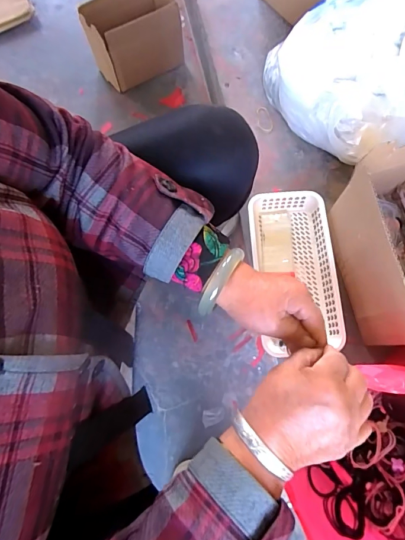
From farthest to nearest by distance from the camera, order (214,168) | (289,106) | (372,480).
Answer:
(289,106), (372,480), (214,168)

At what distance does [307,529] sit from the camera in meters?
0.418

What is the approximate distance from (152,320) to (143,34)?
0.677 meters

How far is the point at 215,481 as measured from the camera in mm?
284

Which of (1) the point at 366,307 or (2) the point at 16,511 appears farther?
(1) the point at 366,307

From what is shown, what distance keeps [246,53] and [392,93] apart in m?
0.322

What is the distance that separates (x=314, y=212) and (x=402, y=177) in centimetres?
15.0

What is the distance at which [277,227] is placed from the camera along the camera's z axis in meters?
0.662

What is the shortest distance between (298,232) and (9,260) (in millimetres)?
502

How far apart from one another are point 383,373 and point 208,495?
0.228 m

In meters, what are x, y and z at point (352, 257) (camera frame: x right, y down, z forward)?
(0.236, -0.022, 0.575)

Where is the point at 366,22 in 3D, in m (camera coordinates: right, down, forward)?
(0.282, -0.425, 0.591)

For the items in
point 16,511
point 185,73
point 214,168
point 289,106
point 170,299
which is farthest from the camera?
point 185,73

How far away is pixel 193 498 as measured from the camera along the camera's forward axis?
0.941 ft

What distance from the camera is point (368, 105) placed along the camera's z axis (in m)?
0.555

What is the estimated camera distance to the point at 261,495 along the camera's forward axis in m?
0.282

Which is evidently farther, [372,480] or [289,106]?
[289,106]

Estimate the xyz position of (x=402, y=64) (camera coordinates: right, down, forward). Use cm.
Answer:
(34.2, -35.1, 59.1)

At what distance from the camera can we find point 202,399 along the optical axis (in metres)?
0.783

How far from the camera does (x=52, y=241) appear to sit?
11.62 inches

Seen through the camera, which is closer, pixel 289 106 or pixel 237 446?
pixel 237 446

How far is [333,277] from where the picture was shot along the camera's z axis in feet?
1.973

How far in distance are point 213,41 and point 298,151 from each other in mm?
334
